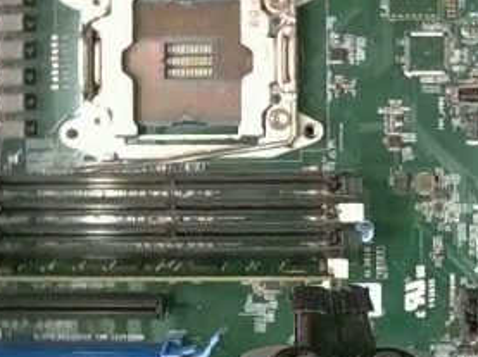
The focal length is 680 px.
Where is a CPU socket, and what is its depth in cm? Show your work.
Location: (187, 45)
Edges: (81, 62), (296, 60)
Span in pixels = √((296 - 81)² + (62 - 60)²) = 215 px
True span ≈ 8.4 cm
Distance from the camera = focal length · true span / span in pixels = 680 · 8.4 / 215 = 26.6 cm
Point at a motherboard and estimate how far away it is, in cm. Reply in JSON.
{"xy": [145, 97], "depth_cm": 26.6}
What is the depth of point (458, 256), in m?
0.27
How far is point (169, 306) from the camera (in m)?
0.27
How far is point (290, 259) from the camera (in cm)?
26.6
